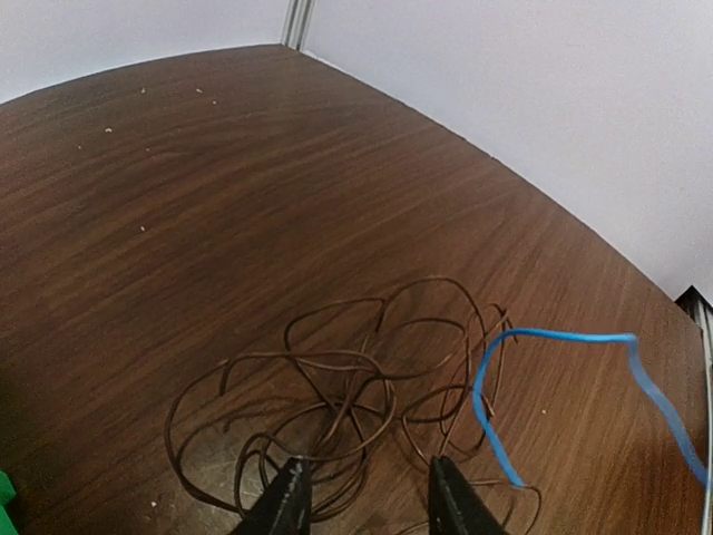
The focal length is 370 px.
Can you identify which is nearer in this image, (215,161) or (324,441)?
(324,441)

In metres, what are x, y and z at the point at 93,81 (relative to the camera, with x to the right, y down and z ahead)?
(-0.299, -0.216, 0.297)

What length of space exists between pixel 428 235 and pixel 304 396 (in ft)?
0.489

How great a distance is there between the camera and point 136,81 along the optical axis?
31.4 cm

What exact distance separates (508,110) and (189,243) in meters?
0.407

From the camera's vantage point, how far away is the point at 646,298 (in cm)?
30.7

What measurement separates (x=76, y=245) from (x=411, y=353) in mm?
197

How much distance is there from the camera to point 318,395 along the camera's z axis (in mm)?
159

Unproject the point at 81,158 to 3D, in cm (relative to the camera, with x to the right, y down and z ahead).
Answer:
(-21.2, -8.9, 21.5)

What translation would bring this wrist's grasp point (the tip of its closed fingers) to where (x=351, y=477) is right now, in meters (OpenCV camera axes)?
(-0.007, 0.028, 0.045)

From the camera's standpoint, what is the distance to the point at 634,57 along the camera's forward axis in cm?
29.1

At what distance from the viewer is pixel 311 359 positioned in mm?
171

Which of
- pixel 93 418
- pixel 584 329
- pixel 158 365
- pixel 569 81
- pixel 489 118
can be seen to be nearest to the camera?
pixel 93 418

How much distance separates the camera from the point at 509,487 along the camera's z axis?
15.0 cm

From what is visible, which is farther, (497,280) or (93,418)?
(497,280)

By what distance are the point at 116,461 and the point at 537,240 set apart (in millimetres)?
330

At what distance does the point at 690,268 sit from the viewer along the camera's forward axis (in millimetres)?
351

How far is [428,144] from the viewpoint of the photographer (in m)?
0.369

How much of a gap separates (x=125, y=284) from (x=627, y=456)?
30.4 cm

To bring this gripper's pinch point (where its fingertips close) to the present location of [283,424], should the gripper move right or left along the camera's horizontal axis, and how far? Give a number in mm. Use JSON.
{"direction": "left", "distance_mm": 35}

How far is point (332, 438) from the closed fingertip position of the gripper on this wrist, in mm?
58

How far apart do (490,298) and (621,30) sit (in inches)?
13.86

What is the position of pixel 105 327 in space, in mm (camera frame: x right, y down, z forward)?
(-122, 23, 146)

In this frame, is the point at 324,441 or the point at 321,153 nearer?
the point at 324,441

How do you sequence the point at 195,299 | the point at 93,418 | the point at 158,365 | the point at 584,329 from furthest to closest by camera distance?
the point at 584,329
the point at 195,299
the point at 158,365
the point at 93,418

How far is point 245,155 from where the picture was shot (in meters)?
0.265

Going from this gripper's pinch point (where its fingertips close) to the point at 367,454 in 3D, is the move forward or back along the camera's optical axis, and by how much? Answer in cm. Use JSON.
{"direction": "forward", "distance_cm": 5.4}
